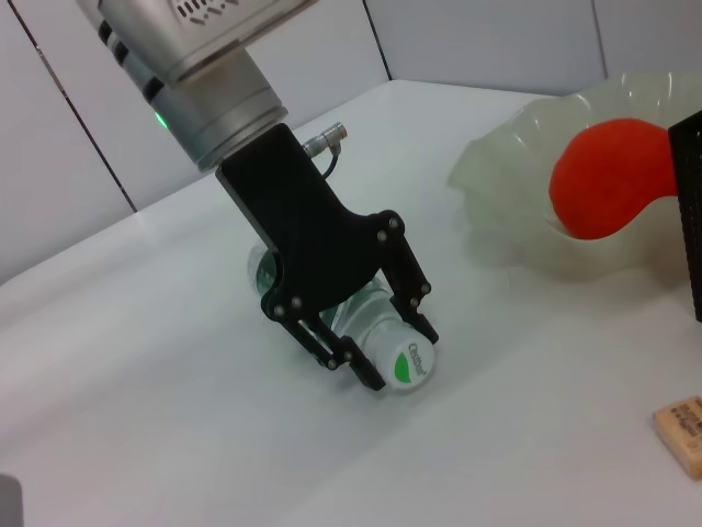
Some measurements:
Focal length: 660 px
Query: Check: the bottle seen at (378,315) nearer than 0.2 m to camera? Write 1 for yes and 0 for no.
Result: 0
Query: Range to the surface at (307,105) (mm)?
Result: Somewhere near 941 mm.
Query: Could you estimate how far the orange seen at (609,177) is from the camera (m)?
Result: Maybe 0.403 m.
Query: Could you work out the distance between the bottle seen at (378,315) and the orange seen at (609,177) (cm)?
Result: I'd say 16.3 cm.
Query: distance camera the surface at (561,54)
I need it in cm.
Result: I'd say 64.8 cm.
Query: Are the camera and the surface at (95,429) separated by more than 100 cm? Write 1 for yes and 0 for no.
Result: 0
